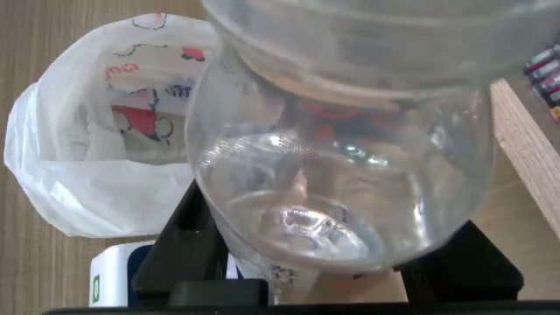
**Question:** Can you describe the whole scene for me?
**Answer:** A clear, rounded container fills much of the view close to the camera, with black gripper parts below it. Behind it is a wood-look surface with an open white plastic bag decorated with red and blue drawings. A strip of pale wood and some small dark cylinders are over on the right.

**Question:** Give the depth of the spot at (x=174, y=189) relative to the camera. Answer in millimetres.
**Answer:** 213 millimetres.

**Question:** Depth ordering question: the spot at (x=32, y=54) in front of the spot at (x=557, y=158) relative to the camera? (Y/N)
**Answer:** N.

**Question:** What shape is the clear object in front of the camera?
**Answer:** Rounded, like a cup or jar

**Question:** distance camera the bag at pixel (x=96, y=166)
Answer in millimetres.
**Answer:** 184 millimetres.

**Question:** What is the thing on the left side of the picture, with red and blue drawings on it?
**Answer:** A white plastic bag

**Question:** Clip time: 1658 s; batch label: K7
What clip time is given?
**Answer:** 1658 s

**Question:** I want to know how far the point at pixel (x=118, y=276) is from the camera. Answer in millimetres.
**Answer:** 188 millimetres.

